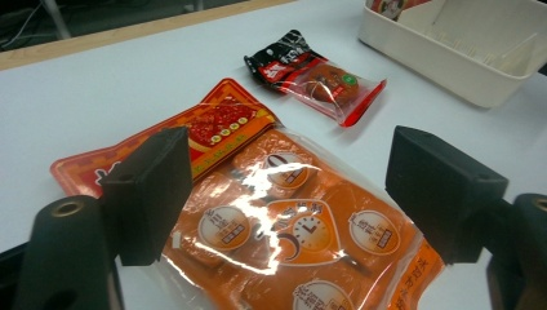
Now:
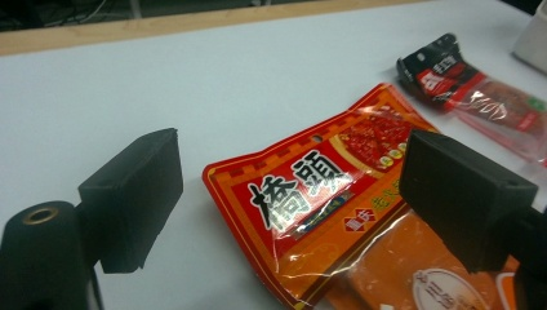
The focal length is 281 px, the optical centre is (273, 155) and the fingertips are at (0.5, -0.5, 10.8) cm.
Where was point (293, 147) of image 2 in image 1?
[142, 139]
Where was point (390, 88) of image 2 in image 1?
[231, 81]
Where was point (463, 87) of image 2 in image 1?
[297, 73]
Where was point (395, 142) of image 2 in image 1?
[228, 123]
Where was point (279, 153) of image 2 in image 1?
[129, 144]
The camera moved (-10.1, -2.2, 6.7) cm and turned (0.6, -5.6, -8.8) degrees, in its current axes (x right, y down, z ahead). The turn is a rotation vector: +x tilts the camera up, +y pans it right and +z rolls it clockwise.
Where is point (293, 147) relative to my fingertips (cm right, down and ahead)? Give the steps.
In image 1: (142, 139)
Lens distortion: small
Corrected for the turn = (142, 139) rotated by (-0.6, 5.6, 8.8) degrees = (178, 125)
Shift in x = 178 - 293 = -115 px
Pixels from centre = 178 - 273 = -95 px
Depth = (focal length × move right - pixels from centre × move ahead) / shift = (281 × (-10.1) - (-95) × 6.7) / (-115) = (-2838.1 - (-636.5)) / (-115) = -2201.6 / (-115) = 19.1 cm
Right of the camera = (x - centre x) × depth / focal length = (293 - 273) × 19.1 / 281 = 1.4 cm
Down from the camera = (y - centre y) × depth / focal length = (147 - 155) × 19.1 / 281 = -0.5 cm
Offset = (right, down, depth) - fingertips = (1.4, -0.5, 19.1) - (0.5, -0.5, 10.8) = (0.9, 0.0, 8.3) cm
Between the fingers? no
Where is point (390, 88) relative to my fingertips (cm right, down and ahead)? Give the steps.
In image 1: (231, 81)
Lens distortion: small
Corrected for the turn = (231, 81) rotated by (-0.6, 5.6, 8.8) degrees = (270, 81)
Shift in x = 270 - 390 = -120 px
Pixels from centre = 270 - 273 = -3 px
Depth = (focal length × move right - pixels from centre × move ahead) / shift = (281 × (-10.1) - (-3) × 6.7) / (-120) = (-2838.1 - (-20.1)) / (-120) = -2818 / (-120) = 23.5 cm
Right of the camera = (x - centre x) × depth / focal length = (390 - 273) × 23.5 / 281 = 9.8 cm
Down from the camera = (y - centre y) × depth / focal length = (88 - 155) × 23.5 / 281 = -5.6 cm
Offset = (right, down, depth) - fingertips = (9.8, -5.6, 23.5) - (0.5, -0.5, 10.8) = (9.3, -5.1, 12.7) cm
Between the fingers? no
